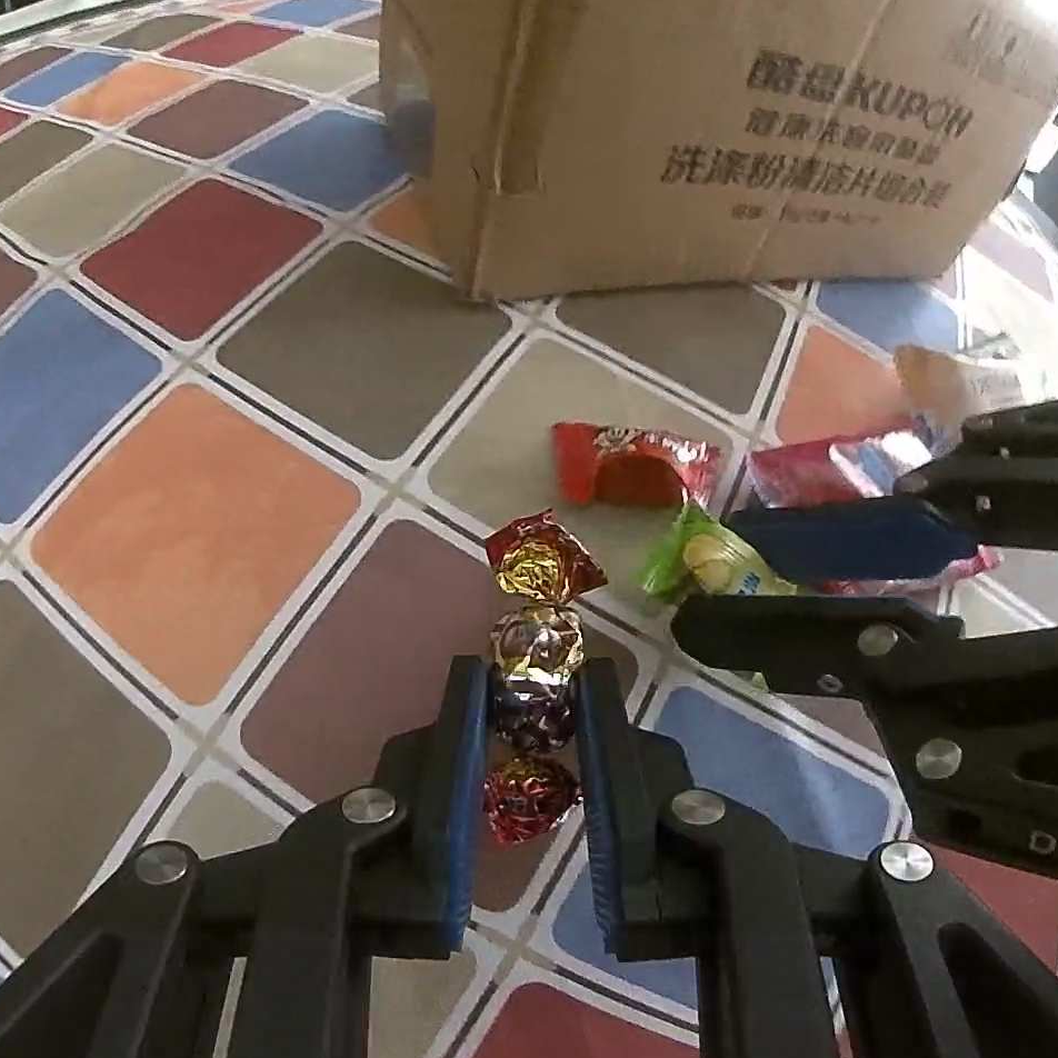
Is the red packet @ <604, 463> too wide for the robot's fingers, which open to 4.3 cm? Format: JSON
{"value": false}
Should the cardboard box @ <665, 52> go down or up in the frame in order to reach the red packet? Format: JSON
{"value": "down"}
